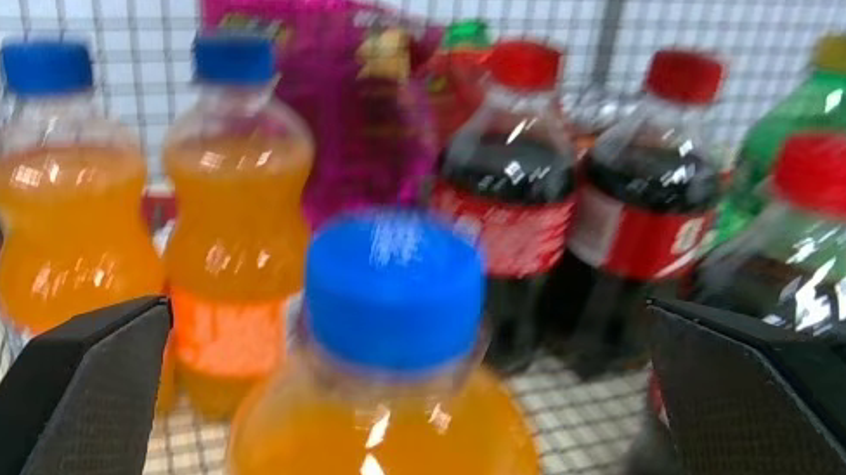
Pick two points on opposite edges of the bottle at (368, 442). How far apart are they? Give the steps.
Actual size ≈ 5.6 cm
Edges: (231, 442), (533, 442)
Size in pixels = 533 - 231 = 302 px
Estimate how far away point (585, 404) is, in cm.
33.1
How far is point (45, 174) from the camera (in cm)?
24.0
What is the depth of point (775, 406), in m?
0.07
